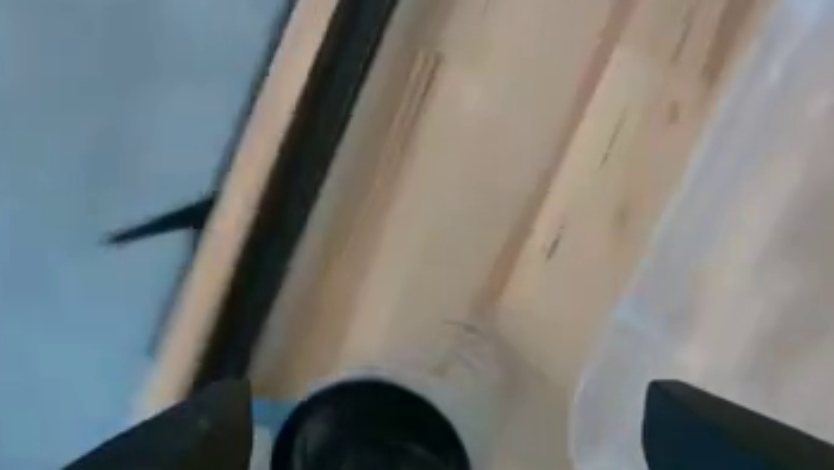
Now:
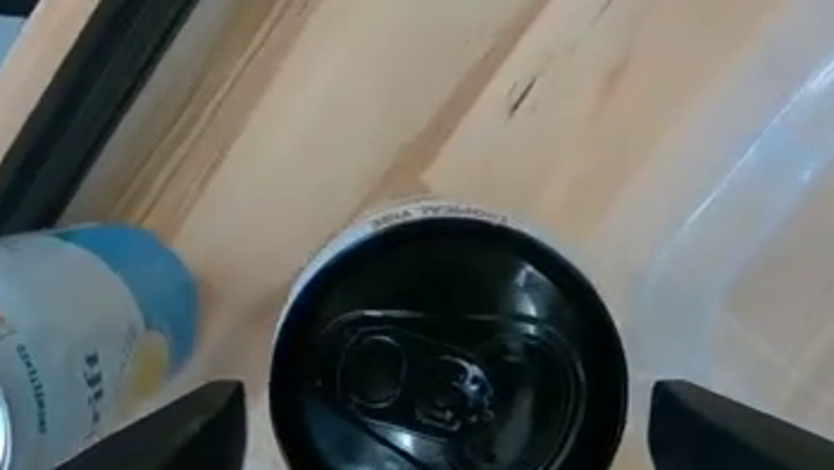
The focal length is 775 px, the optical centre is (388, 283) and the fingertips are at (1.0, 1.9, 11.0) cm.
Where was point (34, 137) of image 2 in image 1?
[221, 335]
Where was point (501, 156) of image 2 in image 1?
[548, 288]
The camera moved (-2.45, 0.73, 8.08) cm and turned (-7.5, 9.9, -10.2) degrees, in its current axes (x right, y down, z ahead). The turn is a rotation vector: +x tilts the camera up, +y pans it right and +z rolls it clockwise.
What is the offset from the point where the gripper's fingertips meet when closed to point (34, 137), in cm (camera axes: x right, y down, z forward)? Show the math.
Same point in image 1: (221, 335)
Lens distortion: small
Corrected for the turn = (221, 335) rotated by (7.5, -9.9, 10.2) degrees = (76, 189)
Disparity in y = 189 − 137 = 52 px
Pixels from centre = 189 − 283 = -94 px
Depth = (focal length × move down − pixels from centre × move ahead) ÷ disparity = (775 × 0.73 − (-94) × 8.08) ÷ 52 = (565.75 − (-759.52)) ÷ 52 = 1325.27 ÷ 52 = 25.5 cm
Right of the camera = (x − centre x) × depth ÷ focal length = (34 − 388) × 25.5 ÷ 775 = -11.6 cm
Down from the camera = (y − centre y) × depth ÷ focal length = (137 − 283) × 25.5 ÷ 775 = -4.8 cm
Offset = (right, down, depth) − fingertips = (-11.6, -4.8, 25.5) − (1.0, 1.9, 11.0) = (-12.6, -6.7, 14.5) cm
Between the fingers? no
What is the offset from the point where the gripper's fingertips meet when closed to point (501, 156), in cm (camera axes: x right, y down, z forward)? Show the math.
Same point in image 1: (548, 288)
Lens distortion: small
Corrected for the turn = (548, 288) rotated by (7.5, -9.9, 10.2) degrees = (419, 203)
Disparity in x = 419 − 501 = -82 px
Pixels from centre = 419 − 388 = 31 px
Depth = (focal length × move right − pixels from centre × move ahead) ÷ disparity = (775 × (-2.45) − 31 × 8.08) ÷ (-82) = (-1898.75 − 250.48) ÷ (-82) = -2149.23 ÷ (-82) = 26.2 cm
Right of the camera = (x − centre x) × depth ÷ focal length = (501 − 388) × 26.2 ÷ 775 = 3.8 cm
Down from the camera = (y − centre y) × depth ÷ focal length = (156 − 283) × 26.2 ÷ 775 = -4.3 cm
Offset = (right, down, depth) − fingertips = (3.8, -4.3, 26.2) − (1.0, 1.9, 11.0) = (2.8, -6.2, 15.2) cm
Between the fingers? no
